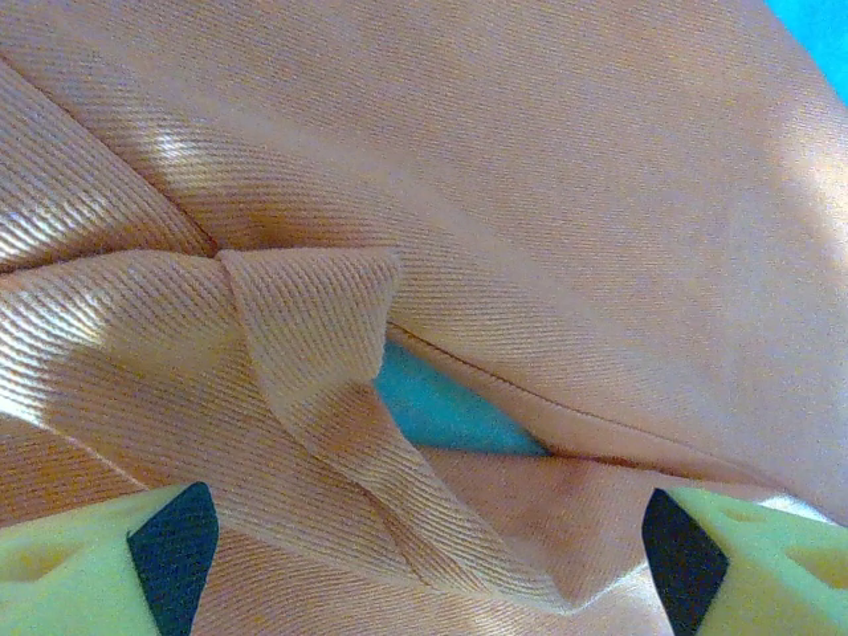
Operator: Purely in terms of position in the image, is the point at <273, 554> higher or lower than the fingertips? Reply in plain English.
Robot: In the image, the point at <273, 554> appears lower than the fingertips.
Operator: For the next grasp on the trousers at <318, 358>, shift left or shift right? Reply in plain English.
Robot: In this image, the trousers at <318, 358> sits on the gripper's left.
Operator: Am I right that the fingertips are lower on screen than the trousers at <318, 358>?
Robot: Yes.
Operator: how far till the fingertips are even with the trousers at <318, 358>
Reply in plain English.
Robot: The gripper's remaining advance to be level with the trousers at <318, 358> is 15 mm.
